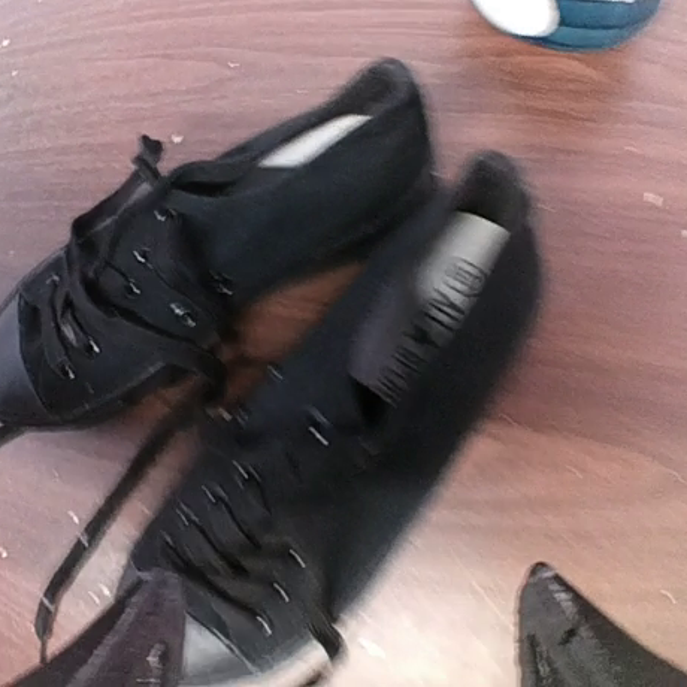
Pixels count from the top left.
Going straight, would the gripper go more than 4 cm wide of the insole at x=387, y=366?
Answer:
no
Tell me: right or left, which way does the shoe at x=126, y=314 have to move to be centred across the width of the photo?
Answer:
right
Does 14 cm of forward motion overshoot the insole at x=387, y=366, in terms of where the gripper's fingertips end up?
Answer:
yes
